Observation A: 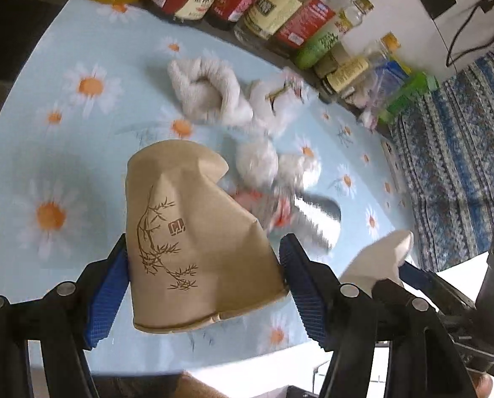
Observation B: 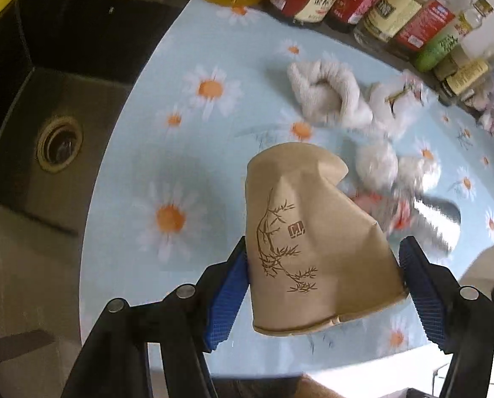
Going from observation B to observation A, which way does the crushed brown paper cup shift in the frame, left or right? Left.
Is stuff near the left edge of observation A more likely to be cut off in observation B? No.
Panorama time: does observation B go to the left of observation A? Yes.
